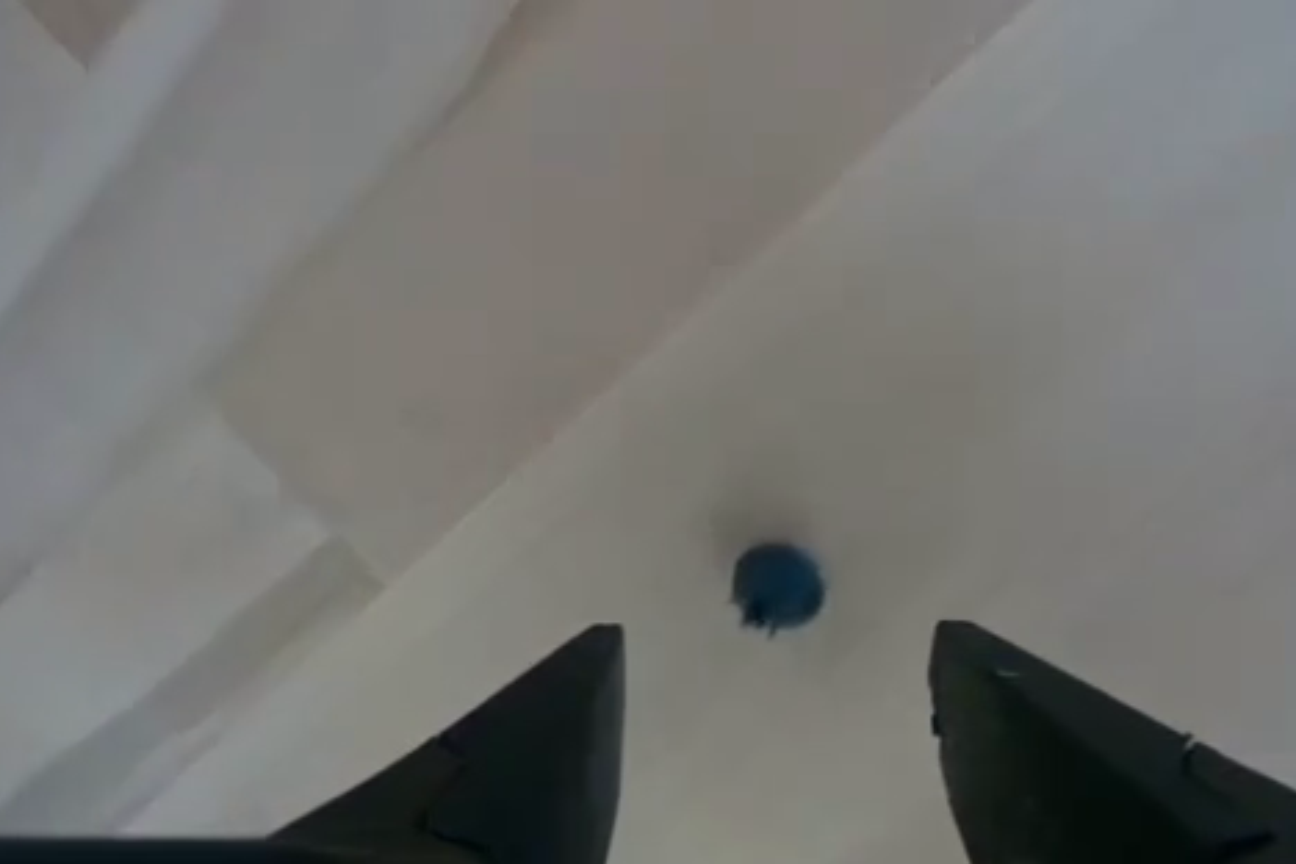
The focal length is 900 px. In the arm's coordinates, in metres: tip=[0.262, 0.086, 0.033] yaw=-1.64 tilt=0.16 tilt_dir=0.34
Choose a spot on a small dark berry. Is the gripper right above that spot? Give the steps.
Small dark berry: pixel (779, 585)
Spot straight below the gripper: (750, 577)
Offset right in the picture: about 0.005 m
Offset up in the picture: about -0.001 m
Picture right, in the arm's axes = (cos(yaw), sin(yaw)) = (cos(-1.64), sin(-1.64)) = (-0.069, -0.998)
Picture up, in the arm's axes = (-sin(yaw), cos(yaw)) = (0.998, -0.069)
Move = offset right * picture right + offset up * picture up = 0.005 * (-0.069, -0.998) + (-0.001) * (0.998, -0.069) = (-0.001, -0.005) m
Goal = tip + move = (0.262, 0.086) + (-0.001, -0.005) = (0.261, 0.081) m
Length of the move = sqrt((-0.001)^2 + (-0.005)^2) = 0.005 m
Lined up (within 0.02 m)? 0.005 < 0.02, so yes
